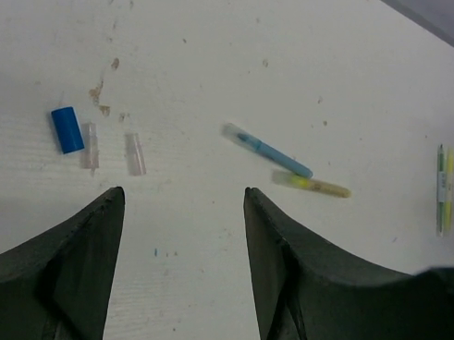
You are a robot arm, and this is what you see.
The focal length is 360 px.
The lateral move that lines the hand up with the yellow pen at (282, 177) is 8.5 centimeters to the right.
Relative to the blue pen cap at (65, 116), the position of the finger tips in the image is lower.
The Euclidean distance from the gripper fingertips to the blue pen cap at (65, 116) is 13.6 centimeters.
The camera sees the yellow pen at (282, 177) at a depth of 37.2 centimeters.
